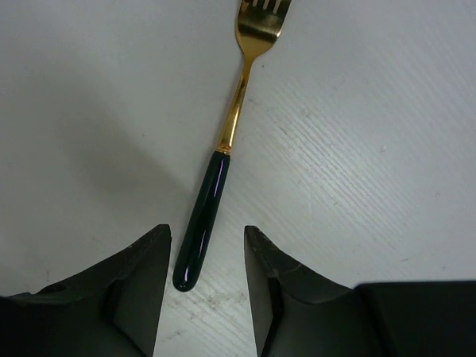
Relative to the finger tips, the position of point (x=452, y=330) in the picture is lower.
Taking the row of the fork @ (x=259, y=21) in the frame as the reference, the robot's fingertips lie below it.
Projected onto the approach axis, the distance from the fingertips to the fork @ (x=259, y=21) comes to 86 mm.
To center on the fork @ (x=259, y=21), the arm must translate right.
